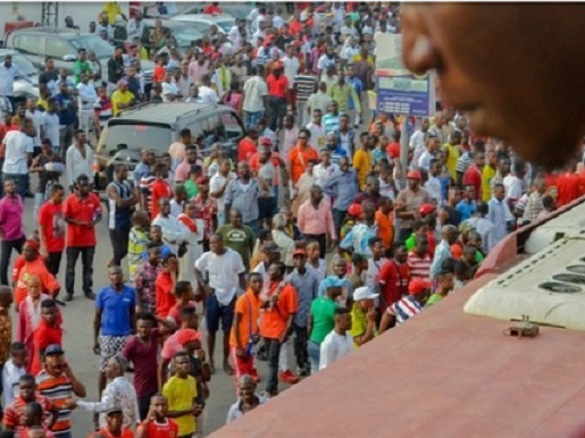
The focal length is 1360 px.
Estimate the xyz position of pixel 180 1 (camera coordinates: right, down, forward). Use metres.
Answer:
(-3.32, -6.42, 40.00)

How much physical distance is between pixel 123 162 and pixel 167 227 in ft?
13.1

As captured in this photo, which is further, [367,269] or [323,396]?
[367,269]

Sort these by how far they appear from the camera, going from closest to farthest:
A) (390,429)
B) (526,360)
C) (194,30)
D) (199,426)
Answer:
(390,429), (526,360), (199,426), (194,30)

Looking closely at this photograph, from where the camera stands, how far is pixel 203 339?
14.1 m

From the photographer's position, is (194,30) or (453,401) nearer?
(453,401)

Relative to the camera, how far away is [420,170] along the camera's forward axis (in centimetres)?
1744

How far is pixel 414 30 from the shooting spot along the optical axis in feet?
3.16

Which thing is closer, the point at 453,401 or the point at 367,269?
the point at 453,401

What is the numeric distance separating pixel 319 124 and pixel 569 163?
66.3 ft

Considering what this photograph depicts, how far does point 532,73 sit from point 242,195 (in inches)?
616

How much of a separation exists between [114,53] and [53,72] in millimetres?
3308

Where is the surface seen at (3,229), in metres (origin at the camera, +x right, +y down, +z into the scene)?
(-3.32, 0.12, 15.58)

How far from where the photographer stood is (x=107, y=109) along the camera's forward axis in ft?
80.4

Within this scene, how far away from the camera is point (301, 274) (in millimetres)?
13244

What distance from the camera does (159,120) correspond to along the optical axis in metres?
19.2

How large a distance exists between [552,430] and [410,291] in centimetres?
693

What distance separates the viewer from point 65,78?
24.2 m

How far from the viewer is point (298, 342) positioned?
522 inches

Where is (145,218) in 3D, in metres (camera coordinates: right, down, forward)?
(-1.59, -0.01, 14.67)

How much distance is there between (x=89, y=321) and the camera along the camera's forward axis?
15001mm

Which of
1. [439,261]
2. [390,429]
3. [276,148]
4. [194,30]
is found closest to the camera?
[390,429]

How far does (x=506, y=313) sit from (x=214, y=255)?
267 inches
